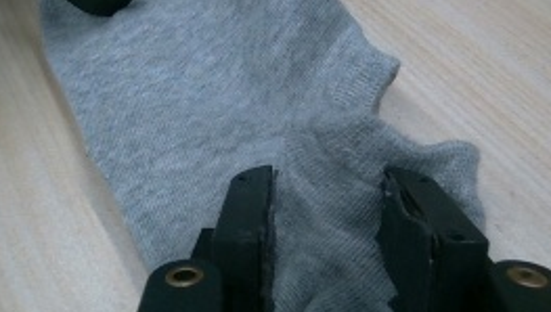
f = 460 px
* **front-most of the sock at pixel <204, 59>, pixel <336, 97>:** Pixel <336, 97>.
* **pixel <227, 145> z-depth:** 10.9 cm.
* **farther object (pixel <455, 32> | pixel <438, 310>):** Pixel <455, 32>.
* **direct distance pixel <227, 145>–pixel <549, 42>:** 10.7 cm.
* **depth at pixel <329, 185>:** 9.7 cm.
